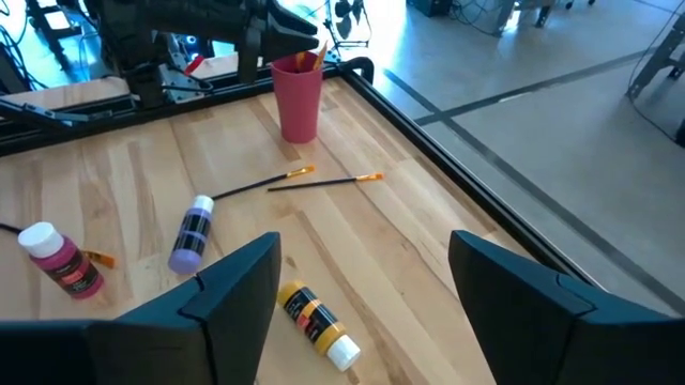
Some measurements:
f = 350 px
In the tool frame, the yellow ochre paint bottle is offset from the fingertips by 34 millimetres to the left, 186 millimetres down and 177 millimetres forward.
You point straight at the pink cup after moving 75 millimetres to the left and 19 millimetres up.
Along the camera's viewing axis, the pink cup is 495 millimetres out.
